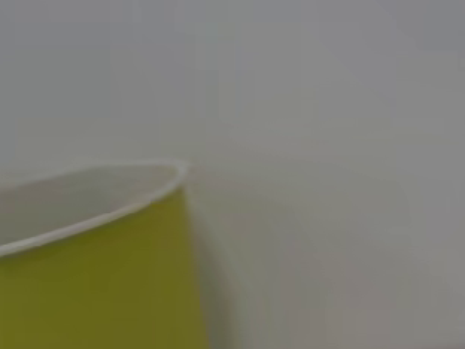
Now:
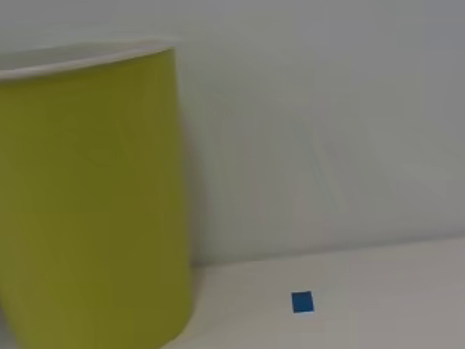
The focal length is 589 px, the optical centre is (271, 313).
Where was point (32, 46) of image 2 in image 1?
[31, 179]
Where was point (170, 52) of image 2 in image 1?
[178, 193]
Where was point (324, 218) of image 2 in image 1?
[371, 333]
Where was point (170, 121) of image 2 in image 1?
[185, 267]
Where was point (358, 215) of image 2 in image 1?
[410, 327]
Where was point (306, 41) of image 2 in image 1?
[337, 145]
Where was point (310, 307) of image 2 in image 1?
out of view
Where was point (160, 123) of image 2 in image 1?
[172, 275]
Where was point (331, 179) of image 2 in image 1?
[376, 291]
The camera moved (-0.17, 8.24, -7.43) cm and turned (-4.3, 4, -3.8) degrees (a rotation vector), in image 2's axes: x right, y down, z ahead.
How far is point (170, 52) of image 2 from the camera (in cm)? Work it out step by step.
Match in image 1: (178, 193)
Lens distortion: small
Without the rotation = (178, 193) rotated by (4.3, -4, 3.8) degrees = (143, 137)
Disparity in y = 137 - 52 = 85 px
Pixels from centre = 137 - 313 = -176 px
Depth = (focal length * move down - pixels from centre * move ahead) / disparity = (589 * 8.24 - (-176) * (-7.43)) / 85 = (4853.36 - 1307.68) / 85 = 3545.68 / 85 = 41.7 cm
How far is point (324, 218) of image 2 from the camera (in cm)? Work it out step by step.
Match in image 1: (371, 333)
Lens distortion: small
Without the rotation = (371, 333) rotated by (4.3, -4, 3.8) degrees = (329, 294)
Disparity in y = 294 - 218 = 76 px
Pixels from centre = 294 - 313 = -19 px
Depth = (focal length * move down - pixels from centre * move ahead) / disparity = (589 * 8.24 - (-19) * (-7.43)) / 76 = (4853.36 - 141.17) / 76 = 4712.19 / 76 = 62.0 cm
